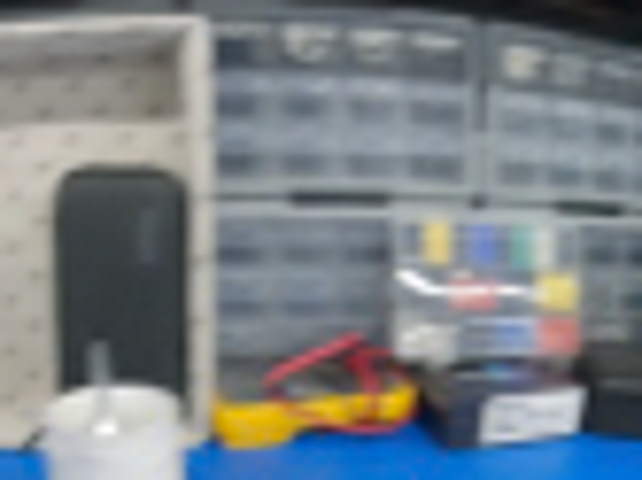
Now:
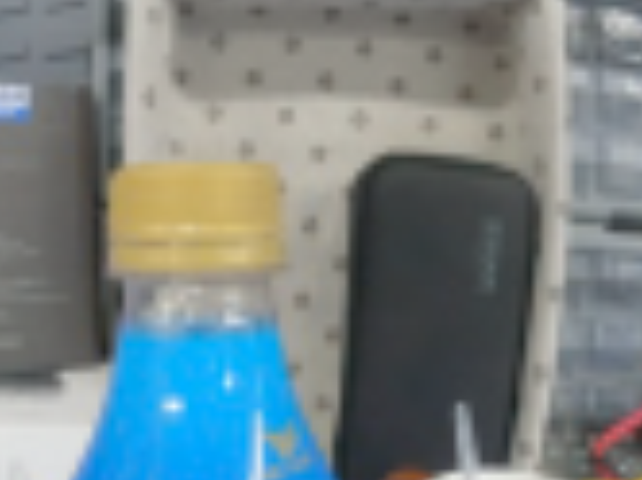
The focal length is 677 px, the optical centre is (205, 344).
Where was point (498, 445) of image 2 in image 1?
[173, 375]
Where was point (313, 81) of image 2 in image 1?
[36, 113]
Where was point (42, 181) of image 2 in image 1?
out of view
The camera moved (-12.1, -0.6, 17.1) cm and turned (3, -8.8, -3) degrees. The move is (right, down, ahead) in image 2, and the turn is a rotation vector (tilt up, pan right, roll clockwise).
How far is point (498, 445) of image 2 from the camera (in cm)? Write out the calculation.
Match in image 1: (173, 375)
Lens distortion: too large to triangulate
Depth by eye ≈ 38.4 cm
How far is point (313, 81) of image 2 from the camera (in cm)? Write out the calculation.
Match in image 1: (36, 113)
Lens distortion: too large to triangulate
Depth by eye ≈ 41.5 cm
